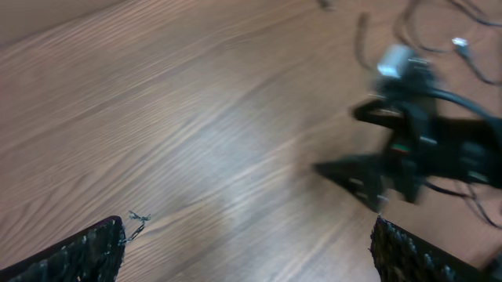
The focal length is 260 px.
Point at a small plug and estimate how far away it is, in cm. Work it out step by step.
Position in the image: (460, 43)
Opposite edges: (458, 37), (466, 58)
Apparent span = sqrt((466 - 458)**2 + (58 - 37)**2) = 22 px
Real span ~ 5.2 cm
Distance from the camera = focal length * real span / apparent span = 260 * 5.2 / 22 = 61.5 cm
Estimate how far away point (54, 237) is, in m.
0.364
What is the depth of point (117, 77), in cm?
43.1
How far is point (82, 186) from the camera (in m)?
0.385
